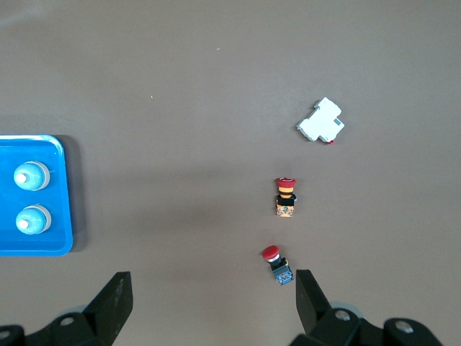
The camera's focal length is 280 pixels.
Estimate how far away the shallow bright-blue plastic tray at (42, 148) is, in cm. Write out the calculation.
Actual size: about 26.4 cm
Edges: (36, 135), (36, 255)
Size in the image = 255 - 135 = 120 px
Distance = focal length * actual size / size in the image = 280 * 26.4 / 120 = 61.6 cm
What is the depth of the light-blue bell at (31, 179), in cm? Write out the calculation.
Actual size: about 6.0 cm
Edges: (31, 161), (31, 190)
Size in the image = 190 - 161 = 29 px
Distance = focal length * actual size / size in the image = 280 * 6.0 / 29 = 57.9 cm
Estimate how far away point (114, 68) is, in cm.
57.2
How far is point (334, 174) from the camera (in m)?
0.583
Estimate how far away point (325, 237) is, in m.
0.603
